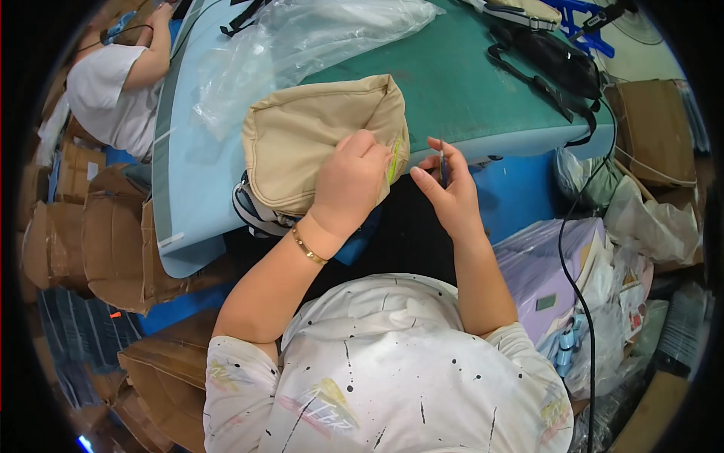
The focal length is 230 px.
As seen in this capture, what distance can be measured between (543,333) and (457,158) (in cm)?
70.7

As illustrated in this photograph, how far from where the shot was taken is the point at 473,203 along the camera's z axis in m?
0.27

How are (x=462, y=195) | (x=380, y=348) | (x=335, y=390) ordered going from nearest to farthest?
(x=335, y=390) < (x=380, y=348) < (x=462, y=195)

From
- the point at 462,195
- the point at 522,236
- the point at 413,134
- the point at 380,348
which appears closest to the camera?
the point at 380,348

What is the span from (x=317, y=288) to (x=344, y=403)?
395mm

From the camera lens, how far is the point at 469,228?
0.27 m

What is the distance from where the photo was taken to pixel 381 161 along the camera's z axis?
0.23 meters

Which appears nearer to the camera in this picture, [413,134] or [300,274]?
[300,274]

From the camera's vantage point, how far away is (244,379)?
187 millimetres

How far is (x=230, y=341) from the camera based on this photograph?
217 millimetres

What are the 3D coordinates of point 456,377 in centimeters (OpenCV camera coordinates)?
(9.1, 15.0, 20.1)

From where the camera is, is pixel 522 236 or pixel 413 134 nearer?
pixel 413 134

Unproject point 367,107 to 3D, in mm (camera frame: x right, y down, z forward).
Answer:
(-4, -162, 259)

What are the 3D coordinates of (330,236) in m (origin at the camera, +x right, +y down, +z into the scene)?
(-0.043, 0.000, 0.244)

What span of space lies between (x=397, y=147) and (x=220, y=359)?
0.34 m

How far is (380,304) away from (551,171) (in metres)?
1.37

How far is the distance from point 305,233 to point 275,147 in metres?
0.12

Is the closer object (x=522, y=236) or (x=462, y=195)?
(x=462, y=195)

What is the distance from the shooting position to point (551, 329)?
567 millimetres

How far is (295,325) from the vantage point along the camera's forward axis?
1.342 feet

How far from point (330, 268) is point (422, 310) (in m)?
0.28

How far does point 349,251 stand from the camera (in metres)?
0.58

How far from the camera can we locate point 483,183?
1.04m
